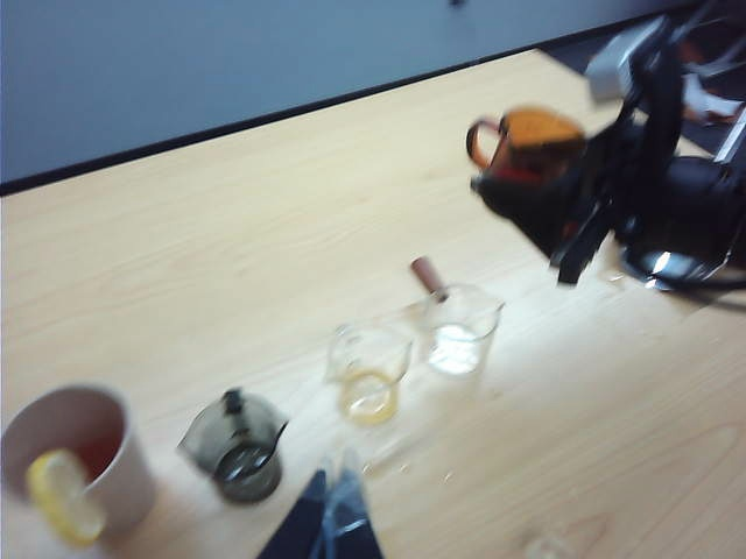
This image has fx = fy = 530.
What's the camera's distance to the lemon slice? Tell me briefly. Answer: I'd estimate 0.266 m.
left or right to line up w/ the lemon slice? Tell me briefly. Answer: I'd say left.
